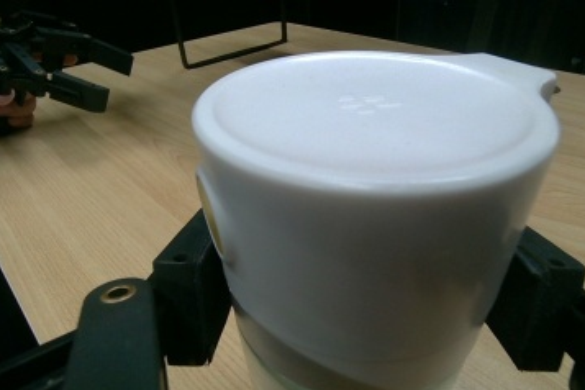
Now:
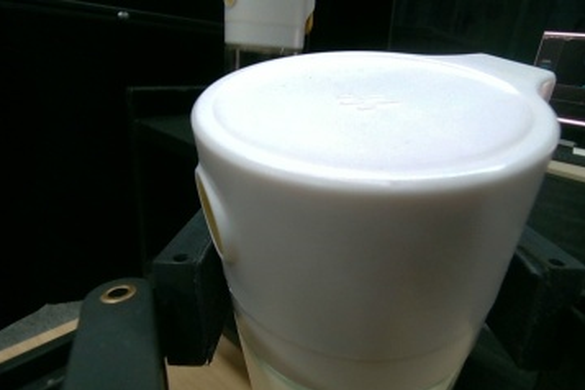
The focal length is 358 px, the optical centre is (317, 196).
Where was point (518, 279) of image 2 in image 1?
on the gripper
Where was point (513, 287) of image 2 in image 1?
on the gripper
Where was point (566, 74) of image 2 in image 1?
out of view
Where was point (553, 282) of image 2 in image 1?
on the gripper
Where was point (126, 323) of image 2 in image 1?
on the gripper
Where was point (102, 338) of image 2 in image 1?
on the gripper
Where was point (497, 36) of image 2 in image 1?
out of view
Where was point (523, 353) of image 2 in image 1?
on the gripper
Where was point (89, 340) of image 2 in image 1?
on the gripper
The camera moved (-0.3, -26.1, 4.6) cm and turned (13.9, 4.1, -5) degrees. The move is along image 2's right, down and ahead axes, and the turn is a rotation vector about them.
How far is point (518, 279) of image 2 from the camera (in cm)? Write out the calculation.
Match in image 1: it moves with the camera, so can't triangulate
Depth by eye ≈ 7.3 cm
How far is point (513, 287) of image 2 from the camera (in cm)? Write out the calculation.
Match in image 1: it moves with the camera, so can't triangulate
Depth by eye ≈ 7.5 cm
